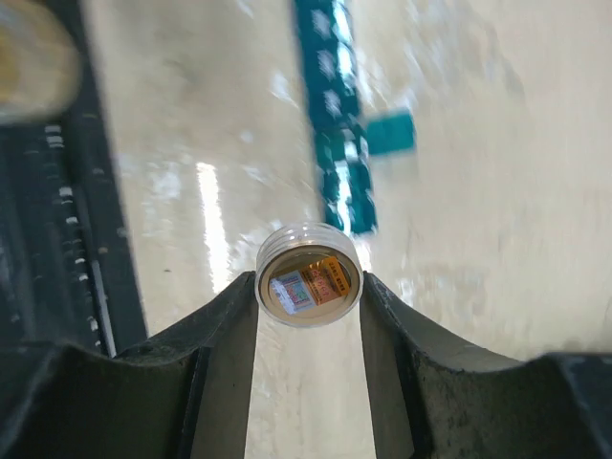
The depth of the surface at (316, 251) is 5.2in.
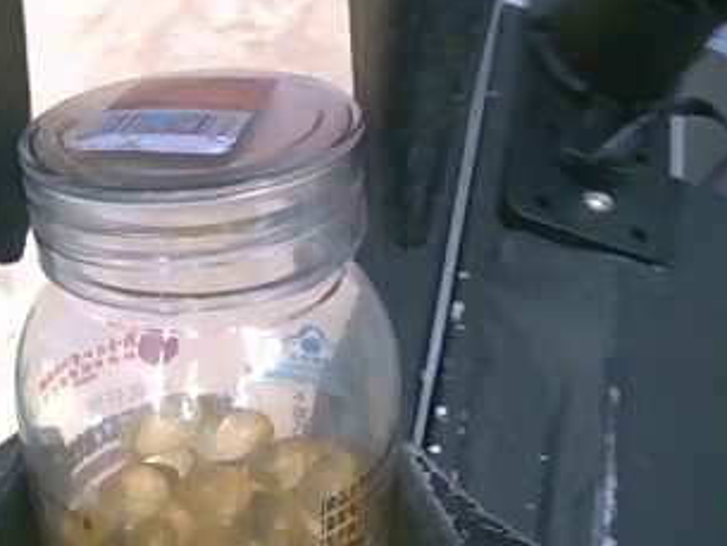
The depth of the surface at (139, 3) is 15.1in.
